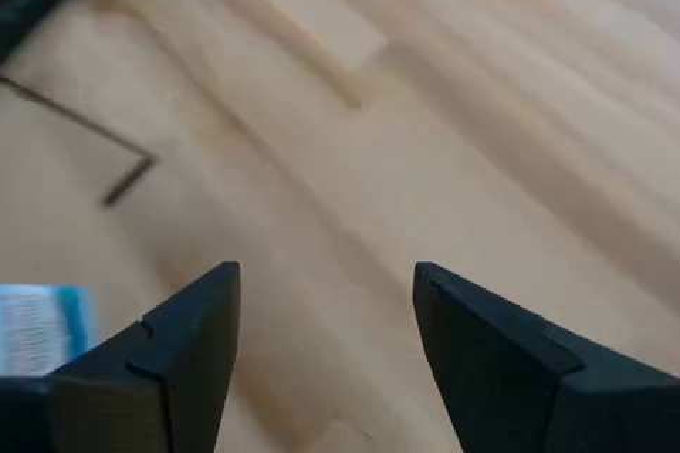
Q1. how to center the jaws on the printed label at (37,324)? left or right, up or down, how much
Use meters.
A1. 0.119 m left and 0.063 m down

Q2. Along the line the hand is pointing, how far ahead of the fingertips does the printed label at (37,324) lie in meters?
A2. 0.069 m

